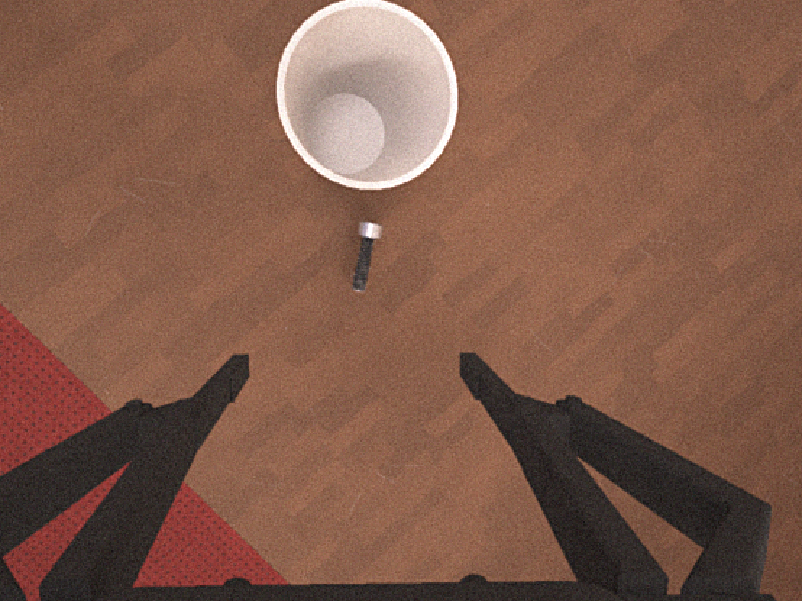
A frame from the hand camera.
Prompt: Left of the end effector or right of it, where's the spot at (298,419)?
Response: I'm going with left.

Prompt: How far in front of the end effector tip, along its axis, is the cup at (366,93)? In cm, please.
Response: 9 cm more.

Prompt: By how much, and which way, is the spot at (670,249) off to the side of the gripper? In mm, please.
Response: About 239 mm right.

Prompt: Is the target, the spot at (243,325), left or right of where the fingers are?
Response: The spot at (243,325)? left.

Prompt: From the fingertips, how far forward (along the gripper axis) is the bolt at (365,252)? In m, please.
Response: About 0.09 m, forward only.

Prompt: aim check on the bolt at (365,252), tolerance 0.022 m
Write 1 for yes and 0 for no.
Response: 0

